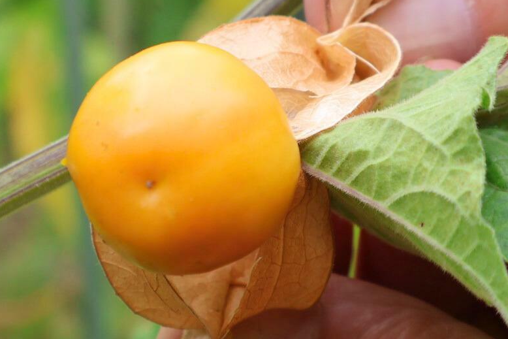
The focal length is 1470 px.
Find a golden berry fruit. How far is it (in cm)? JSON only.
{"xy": [183, 159], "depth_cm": 11.5}
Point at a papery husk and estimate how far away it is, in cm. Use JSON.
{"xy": [237, 280], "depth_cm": 13.3}
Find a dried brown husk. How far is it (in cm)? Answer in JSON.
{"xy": [305, 227], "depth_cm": 13.2}
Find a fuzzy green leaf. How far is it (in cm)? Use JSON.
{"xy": [426, 177], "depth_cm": 11.8}
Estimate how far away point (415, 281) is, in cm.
16.7
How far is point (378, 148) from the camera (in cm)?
12.2
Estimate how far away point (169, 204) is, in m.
0.12
